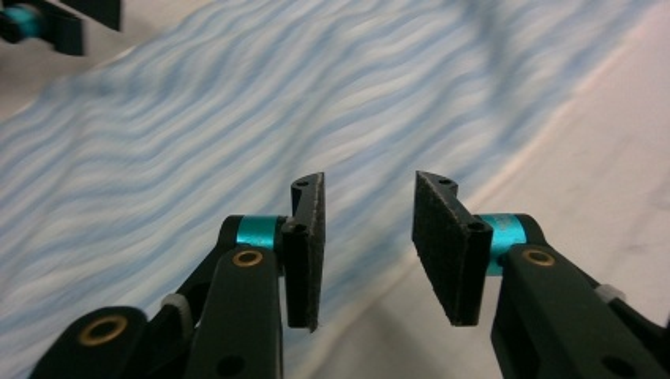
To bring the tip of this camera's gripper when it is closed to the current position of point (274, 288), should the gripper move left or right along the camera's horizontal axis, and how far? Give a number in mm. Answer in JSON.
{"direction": "left", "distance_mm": 19}

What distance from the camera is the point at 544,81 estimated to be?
0.168 meters

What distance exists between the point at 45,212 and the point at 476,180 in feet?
0.675

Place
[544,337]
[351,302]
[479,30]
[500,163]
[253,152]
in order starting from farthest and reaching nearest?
[479,30]
[253,152]
[500,163]
[351,302]
[544,337]

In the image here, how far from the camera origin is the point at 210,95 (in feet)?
0.663

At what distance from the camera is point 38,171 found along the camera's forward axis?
188 millimetres

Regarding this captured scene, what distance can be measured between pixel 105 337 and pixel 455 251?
65mm

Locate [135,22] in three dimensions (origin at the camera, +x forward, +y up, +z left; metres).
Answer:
(0.269, 0.131, 0.157)

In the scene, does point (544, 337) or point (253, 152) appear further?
point (253, 152)

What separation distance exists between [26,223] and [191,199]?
0.284 ft

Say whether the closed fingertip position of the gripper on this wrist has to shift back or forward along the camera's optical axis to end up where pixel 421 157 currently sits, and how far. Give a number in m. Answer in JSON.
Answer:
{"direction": "forward", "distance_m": 0.041}

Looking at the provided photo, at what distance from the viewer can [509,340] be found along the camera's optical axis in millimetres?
66

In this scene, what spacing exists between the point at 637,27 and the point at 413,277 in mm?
183

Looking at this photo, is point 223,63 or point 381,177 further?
point 223,63

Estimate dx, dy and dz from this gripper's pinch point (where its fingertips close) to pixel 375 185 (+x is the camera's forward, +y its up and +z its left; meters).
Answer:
(0.036, 0.008, -0.009)

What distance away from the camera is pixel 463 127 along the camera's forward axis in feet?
0.523

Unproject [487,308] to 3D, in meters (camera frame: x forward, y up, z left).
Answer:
(0.107, -0.037, -0.048)

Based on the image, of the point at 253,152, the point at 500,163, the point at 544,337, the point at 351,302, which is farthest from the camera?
the point at 253,152

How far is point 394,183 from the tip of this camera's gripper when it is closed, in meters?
0.040

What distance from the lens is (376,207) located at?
142 millimetres

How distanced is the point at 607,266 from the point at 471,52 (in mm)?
125

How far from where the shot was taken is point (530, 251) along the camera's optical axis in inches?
2.68

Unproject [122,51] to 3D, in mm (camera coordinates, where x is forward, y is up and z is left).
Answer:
(247, 100, 154)

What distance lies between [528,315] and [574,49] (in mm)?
178

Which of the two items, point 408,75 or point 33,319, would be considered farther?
point 408,75

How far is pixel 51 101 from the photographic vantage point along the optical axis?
0.737 feet

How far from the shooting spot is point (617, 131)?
0.145m
